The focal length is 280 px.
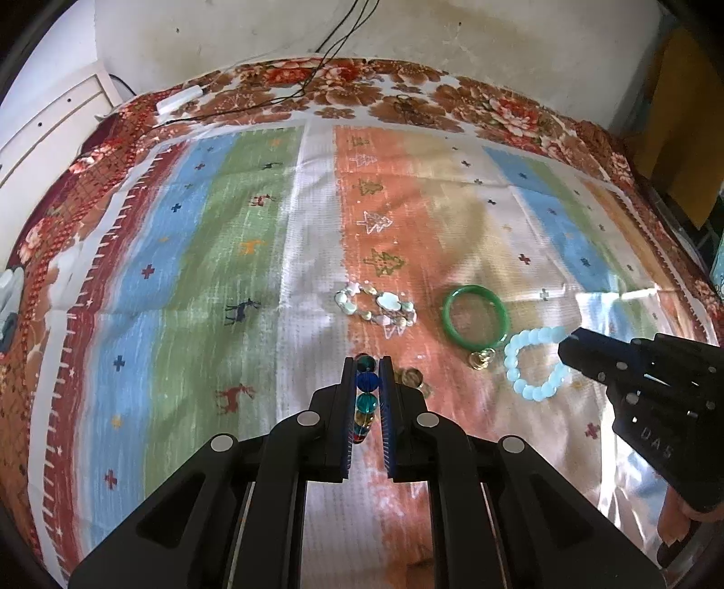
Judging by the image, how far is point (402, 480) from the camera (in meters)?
0.066

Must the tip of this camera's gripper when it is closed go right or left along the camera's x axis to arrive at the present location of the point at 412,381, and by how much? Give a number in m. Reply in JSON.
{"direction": "right", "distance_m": 0.038}

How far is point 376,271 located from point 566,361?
19.5 cm

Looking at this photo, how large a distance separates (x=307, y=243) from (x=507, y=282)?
22.7 cm

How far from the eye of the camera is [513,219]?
361 millimetres

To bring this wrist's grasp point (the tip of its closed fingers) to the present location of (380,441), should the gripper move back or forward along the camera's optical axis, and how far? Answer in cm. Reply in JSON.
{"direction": "forward", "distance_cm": 5.9}

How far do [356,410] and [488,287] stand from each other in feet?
0.750

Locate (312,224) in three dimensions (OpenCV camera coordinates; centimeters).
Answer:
(-6.2, -8.6, 30.7)

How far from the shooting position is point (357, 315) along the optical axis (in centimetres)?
24.9

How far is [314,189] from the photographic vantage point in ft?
1.120

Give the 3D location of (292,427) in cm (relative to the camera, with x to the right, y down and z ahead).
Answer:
(-2.2, 3.7, 7.4)

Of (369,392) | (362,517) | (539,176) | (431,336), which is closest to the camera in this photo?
(369,392)

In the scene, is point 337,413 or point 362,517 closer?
point 337,413

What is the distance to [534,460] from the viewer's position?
5.5 centimetres

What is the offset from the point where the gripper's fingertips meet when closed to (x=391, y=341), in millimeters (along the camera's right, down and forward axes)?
(21, 2, 108)

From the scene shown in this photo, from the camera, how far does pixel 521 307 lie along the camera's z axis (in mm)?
273

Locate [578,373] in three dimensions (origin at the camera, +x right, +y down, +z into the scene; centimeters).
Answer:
(23.5, 8.2, 23.4)

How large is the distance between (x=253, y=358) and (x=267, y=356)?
1.2cm

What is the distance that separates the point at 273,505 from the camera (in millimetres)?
45

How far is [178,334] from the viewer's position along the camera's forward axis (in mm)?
211

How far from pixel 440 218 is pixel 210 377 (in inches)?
12.36

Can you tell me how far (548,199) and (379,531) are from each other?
0.566 meters

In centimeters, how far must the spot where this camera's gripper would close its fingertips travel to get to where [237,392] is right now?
12.6

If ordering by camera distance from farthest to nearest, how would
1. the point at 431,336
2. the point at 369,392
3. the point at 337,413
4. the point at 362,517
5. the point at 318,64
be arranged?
1. the point at 318,64
2. the point at 431,336
3. the point at 362,517
4. the point at 369,392
5. the point at 337,413

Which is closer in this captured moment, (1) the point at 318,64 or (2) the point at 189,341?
(2) the point at 189,341

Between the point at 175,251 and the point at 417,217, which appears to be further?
the point at 417,217

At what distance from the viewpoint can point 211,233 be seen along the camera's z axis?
28.1cm
